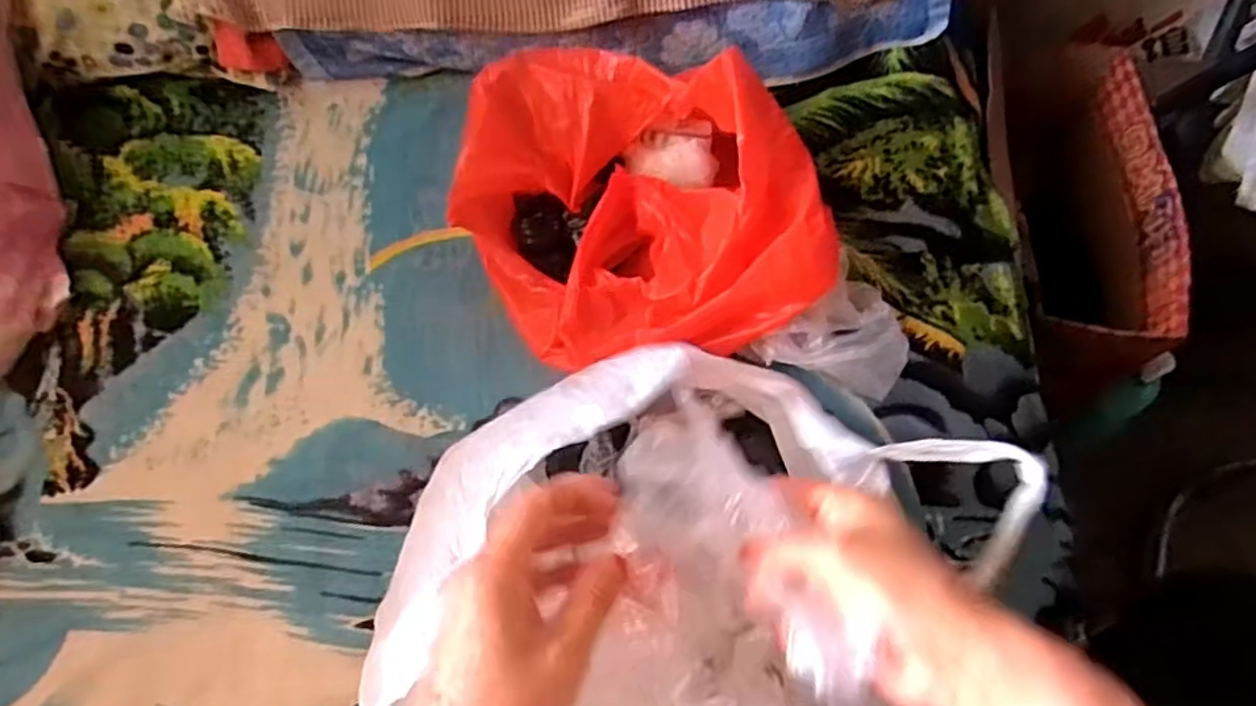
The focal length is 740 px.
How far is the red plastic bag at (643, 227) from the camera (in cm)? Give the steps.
Opposite edges: (447, 220), (833, 220)
True size ~ 31.6 cm
Size in pixels = 833 - 447 = 386 px
Depth = focal length * true size / size in pixels = 740 * 31.6 / 386 = 60.6 cm
